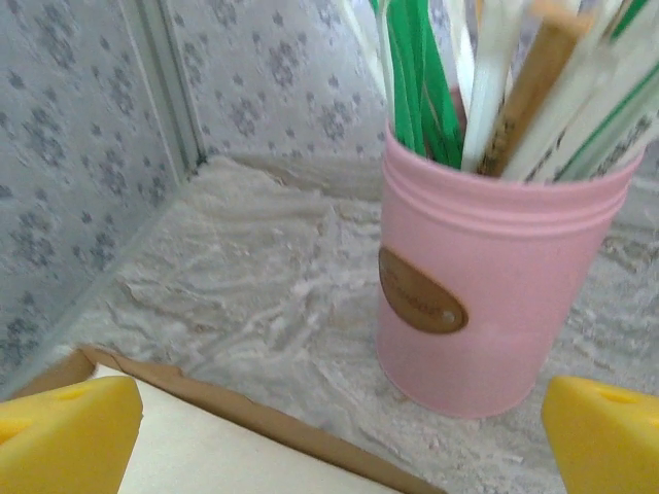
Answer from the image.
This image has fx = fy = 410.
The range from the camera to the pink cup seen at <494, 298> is 172 millimeters.
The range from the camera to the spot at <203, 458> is 190 millimeters.
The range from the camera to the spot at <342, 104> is 479 millimeters.
